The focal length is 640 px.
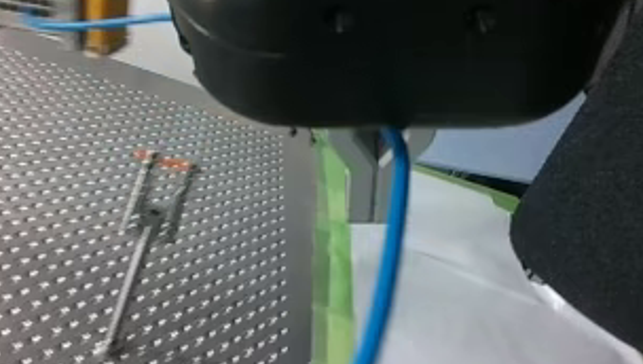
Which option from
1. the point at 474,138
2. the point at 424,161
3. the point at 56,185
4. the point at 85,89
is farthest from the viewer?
the point at 474,138

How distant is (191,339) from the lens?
0.49 metres

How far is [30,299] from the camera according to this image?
0.47 m

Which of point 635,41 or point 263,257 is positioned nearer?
point 263,257

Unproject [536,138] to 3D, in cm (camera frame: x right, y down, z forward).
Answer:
(35.2, -7.1, 105.3)

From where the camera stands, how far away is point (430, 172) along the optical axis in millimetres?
930

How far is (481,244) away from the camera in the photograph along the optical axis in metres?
0.83

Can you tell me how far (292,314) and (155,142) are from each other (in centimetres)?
26.3

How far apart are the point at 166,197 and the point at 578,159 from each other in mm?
514

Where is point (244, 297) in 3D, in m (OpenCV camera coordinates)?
(-0.066, 0.099, 0.554)

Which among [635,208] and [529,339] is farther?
[635,208]

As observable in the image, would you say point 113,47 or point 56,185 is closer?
point 113,47

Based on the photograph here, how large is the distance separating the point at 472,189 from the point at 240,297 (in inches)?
19.26

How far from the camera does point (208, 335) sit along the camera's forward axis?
1.653ft

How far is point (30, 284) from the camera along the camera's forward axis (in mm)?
477

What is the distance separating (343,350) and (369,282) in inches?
4.32

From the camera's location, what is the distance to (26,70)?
719 millimetres

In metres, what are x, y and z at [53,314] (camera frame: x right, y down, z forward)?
(-0.191, 0.094, 0.464)

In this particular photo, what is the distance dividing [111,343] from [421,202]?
0.48m

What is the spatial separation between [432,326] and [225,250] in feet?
0.71

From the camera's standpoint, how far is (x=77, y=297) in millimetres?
483

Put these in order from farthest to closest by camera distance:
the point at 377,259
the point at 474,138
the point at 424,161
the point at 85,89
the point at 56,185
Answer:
1. the point at 474,138
2. the point at 424,161
3. the point at 85,89
4. the point at 377,259
5. the point at 56,185

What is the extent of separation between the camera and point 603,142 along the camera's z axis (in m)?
0.79
